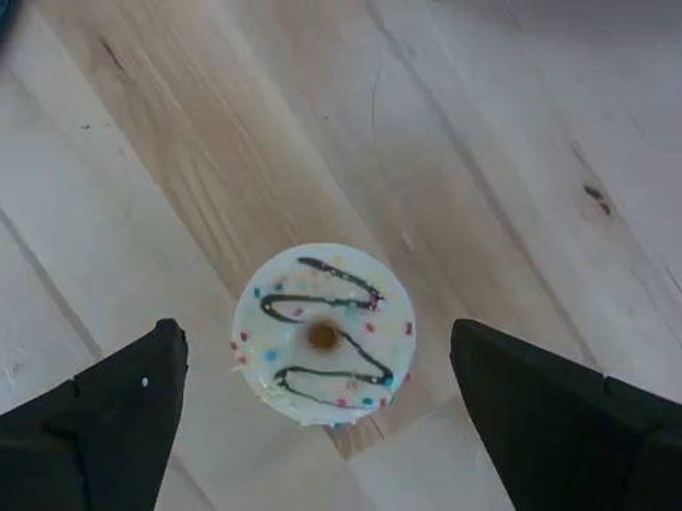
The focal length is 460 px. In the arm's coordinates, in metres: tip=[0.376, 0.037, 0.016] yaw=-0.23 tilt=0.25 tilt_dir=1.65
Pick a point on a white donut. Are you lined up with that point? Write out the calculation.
White donut: pixel (321, 284)
Going straight down, the gripper lands at: (321, 331)
Error right in the image: about 0.000 m
Error up in the image: about 0.012 m
Image right, in the arm's axes = (cos(yaw), sin(yaw)) = (cos(-0.23), sin(-0.23)) = (0.974, -0.228)
Image up, in the arm's axes = (-sin(yaw), cos(yaw)) = (0.228, 0.974)
Move = error right * image right + error up * image up = 0.000 * (0.974, -0.228) + 0.012 * (0.228, 0.974) = (0.003, 0.012) m
Target = tip + move = (0.376, 0.037) + (0.003, 0.012) = (0.379, 0.049) m
Length of the move = sqrt(0.003^2 + 0.012^2) = 0.012 m
Lined up (within 0.02 m)? 0.012 < 0.02, so yes
